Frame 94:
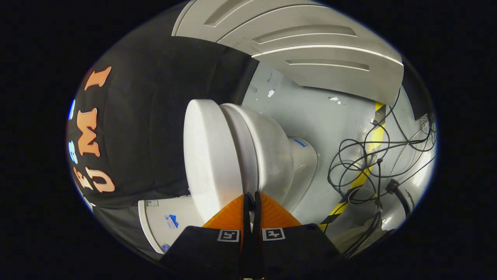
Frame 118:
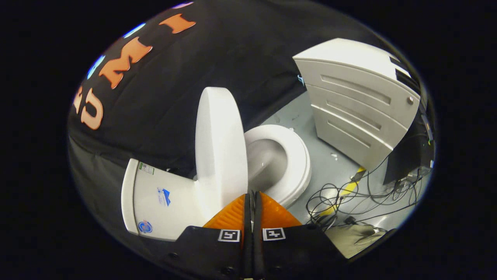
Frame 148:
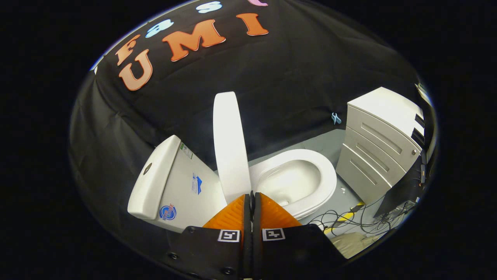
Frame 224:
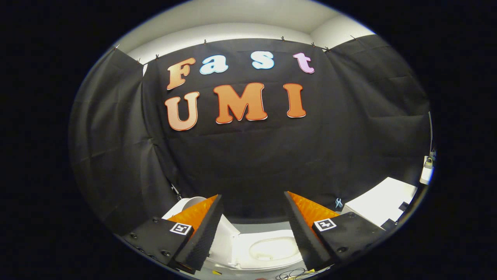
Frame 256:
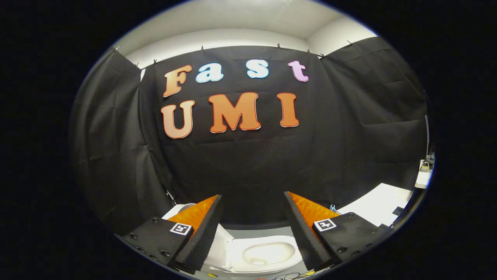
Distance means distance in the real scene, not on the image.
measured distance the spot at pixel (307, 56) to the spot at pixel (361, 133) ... 103.3 centimetres
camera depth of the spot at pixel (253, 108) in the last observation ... 90.0 centimetres
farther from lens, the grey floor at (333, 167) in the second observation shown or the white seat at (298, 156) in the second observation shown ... the grey floor
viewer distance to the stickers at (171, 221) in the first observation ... 33.3 centimetres
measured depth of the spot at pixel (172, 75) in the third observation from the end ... 55.9 centimetres
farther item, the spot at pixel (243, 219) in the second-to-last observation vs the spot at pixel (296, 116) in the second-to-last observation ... the spot at pixel (243, 219) in the second-to-last observation
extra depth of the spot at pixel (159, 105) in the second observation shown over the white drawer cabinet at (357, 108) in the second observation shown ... 32.9 centimetres
